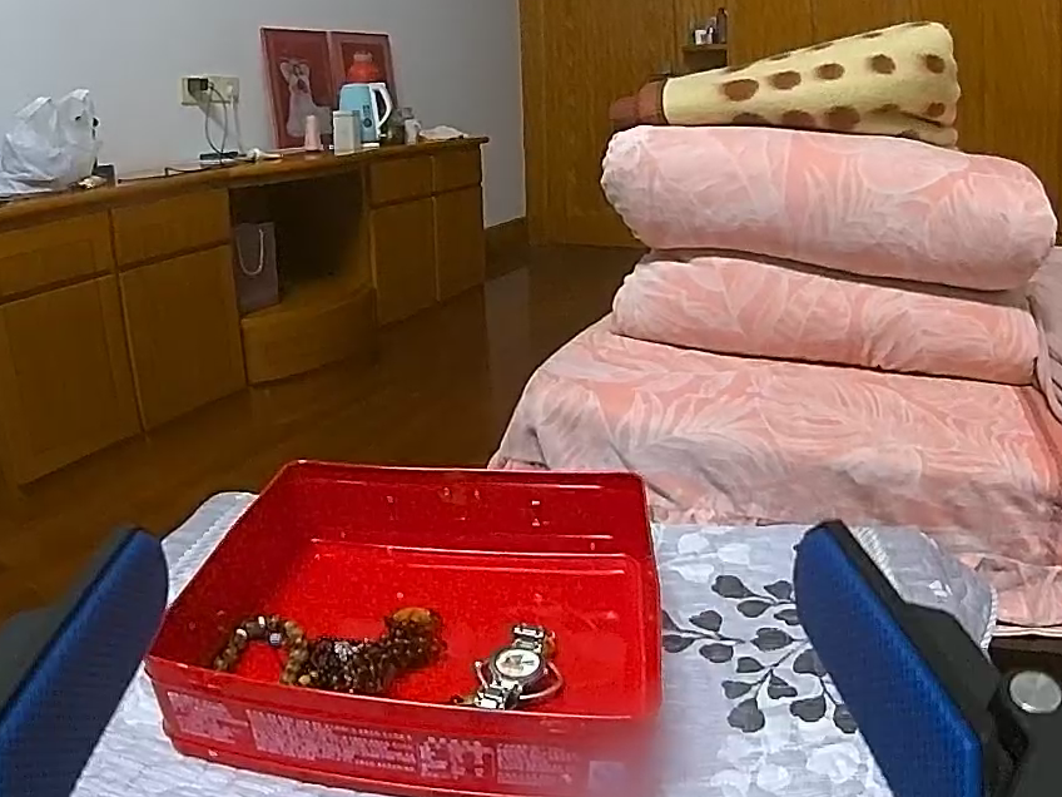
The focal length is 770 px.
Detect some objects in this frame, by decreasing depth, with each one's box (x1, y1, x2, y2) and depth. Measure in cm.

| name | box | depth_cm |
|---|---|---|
| framed red picture | [332, 31, 398, 102] | 297.8 |
| framed red picture | [260, 28, 337, 149] | 272.8 |
| pink rolled quilt | [612, 253, 1042, 385] | 102.4 |
| yellow spotted rolled blanket | [611, 23, 959, 147] | 90.1 |
| pink rolled quilt | [602, 125, 1056, 291] | 88.5 |
| brown beaded bracelet | [212, 608, 445, 695] | 41.5 |
| silver wristwatch | [458, 624, 562, 711] | 38.0 |

